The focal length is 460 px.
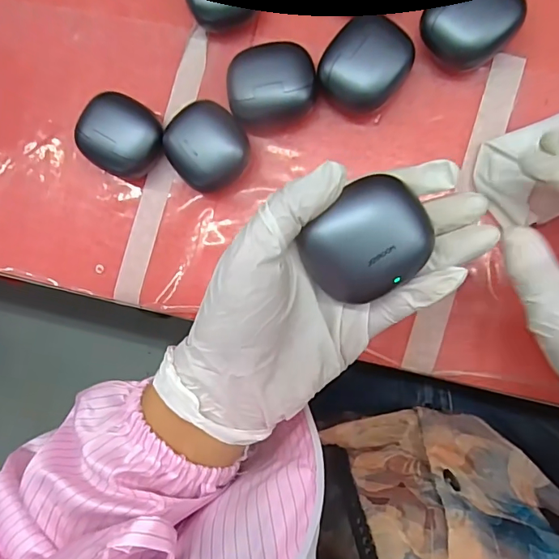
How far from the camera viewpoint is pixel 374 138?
305 mm

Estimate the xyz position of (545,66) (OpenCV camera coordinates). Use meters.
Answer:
(0.166, -0.133, 0.288)

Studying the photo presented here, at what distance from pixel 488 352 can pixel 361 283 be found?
136 mm

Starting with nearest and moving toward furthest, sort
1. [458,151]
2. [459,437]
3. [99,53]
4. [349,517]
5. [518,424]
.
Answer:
1. [349,517]
2. [459,437]
3. [458,151]
4. [99,53]
5. [518,424]

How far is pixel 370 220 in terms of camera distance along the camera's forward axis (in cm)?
19.6

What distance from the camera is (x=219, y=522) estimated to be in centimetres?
20.3

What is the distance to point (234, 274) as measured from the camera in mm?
190

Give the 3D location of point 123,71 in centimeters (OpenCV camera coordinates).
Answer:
(-11.1, -14.8, 32.8)

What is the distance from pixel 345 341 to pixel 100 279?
19.8 cm

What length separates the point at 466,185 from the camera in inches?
11.62

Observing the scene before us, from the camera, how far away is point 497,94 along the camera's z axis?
29.2 centimetres

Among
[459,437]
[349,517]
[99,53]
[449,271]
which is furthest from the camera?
[99,53]

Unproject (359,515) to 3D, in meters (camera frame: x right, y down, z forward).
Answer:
(0.032, 0.093, 0.183)

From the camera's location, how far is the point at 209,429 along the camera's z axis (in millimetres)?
204

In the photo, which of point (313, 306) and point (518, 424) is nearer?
point (313, 306)

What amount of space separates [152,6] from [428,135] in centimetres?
21.6

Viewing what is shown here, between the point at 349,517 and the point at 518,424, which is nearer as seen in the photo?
the point at 349,517

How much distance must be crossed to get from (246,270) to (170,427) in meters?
0.088

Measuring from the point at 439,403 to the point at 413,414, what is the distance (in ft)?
0.281

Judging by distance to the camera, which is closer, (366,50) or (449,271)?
(449,271)

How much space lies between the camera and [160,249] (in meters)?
0.326

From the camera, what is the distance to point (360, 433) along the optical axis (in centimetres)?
27.5
